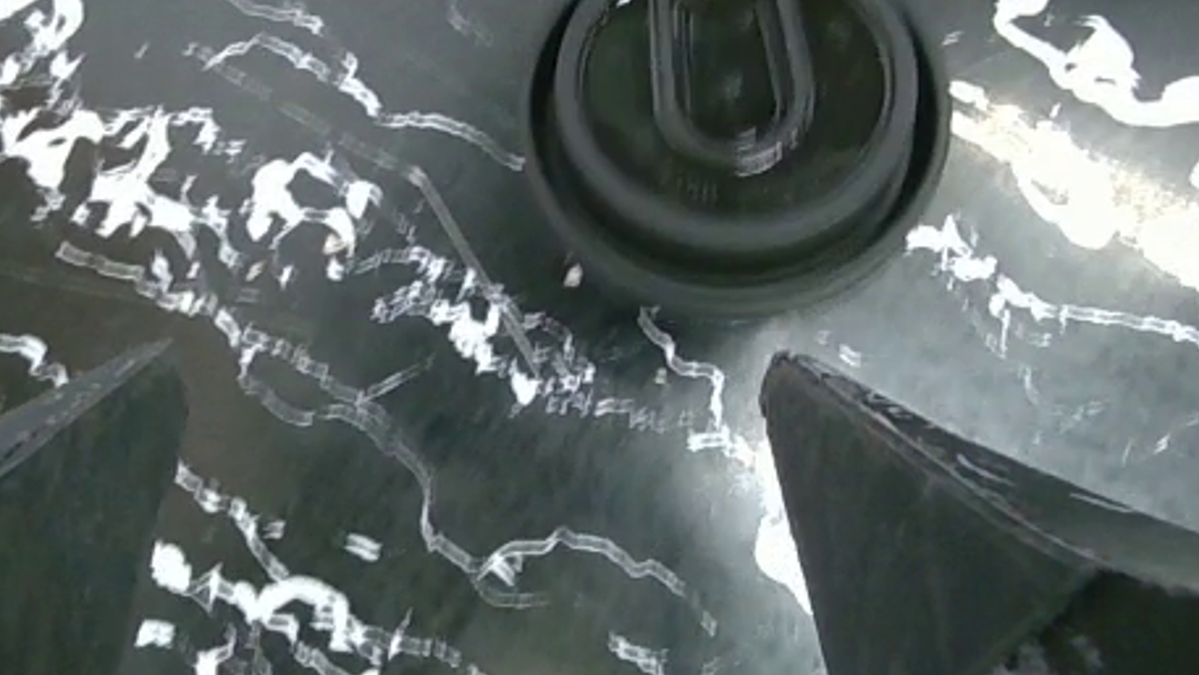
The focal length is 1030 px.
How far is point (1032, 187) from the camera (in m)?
0.299
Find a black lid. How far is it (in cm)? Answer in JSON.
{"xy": [735, 98], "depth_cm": 20.5}
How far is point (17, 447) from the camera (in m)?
0.101
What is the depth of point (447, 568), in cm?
29.9
